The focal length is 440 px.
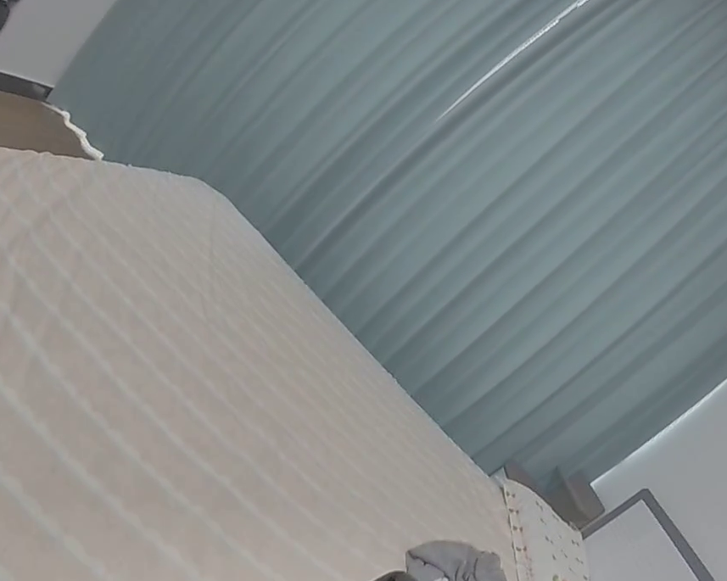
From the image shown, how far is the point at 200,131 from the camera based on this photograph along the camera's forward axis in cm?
194.6

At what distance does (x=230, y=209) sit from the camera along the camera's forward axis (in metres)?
1.549

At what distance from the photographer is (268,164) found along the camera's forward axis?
190.5cm

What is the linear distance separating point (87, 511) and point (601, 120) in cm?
199.7

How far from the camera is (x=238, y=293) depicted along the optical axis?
108.5 cm

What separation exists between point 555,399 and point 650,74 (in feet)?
4.776

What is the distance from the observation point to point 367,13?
1772mm

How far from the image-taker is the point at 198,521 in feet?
1.580

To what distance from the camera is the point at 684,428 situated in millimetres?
1581

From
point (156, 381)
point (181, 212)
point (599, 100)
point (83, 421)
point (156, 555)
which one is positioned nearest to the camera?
point (156, 555)

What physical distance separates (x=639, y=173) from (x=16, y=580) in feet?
6.891

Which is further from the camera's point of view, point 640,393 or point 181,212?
point 640,393

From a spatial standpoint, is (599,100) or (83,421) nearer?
(83,421)

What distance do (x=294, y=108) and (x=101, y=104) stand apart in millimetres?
1030

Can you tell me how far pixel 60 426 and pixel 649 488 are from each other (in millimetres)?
1928

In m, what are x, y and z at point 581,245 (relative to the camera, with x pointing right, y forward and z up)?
(0.879, 1.697, 0.211)

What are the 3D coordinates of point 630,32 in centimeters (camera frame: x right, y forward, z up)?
(106.5, 157.5, 113.4)

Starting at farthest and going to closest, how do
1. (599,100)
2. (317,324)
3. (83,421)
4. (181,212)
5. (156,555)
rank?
(599,100)
(317,324)
(181,212)
(83,421)
(156,555)

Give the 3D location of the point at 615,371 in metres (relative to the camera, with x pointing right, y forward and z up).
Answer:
(1.097, 1.717, -0.318)

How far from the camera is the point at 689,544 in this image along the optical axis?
1.056 meters

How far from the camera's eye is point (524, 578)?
997 millimetres

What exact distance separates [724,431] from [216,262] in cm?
193.1

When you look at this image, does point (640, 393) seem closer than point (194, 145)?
Yes
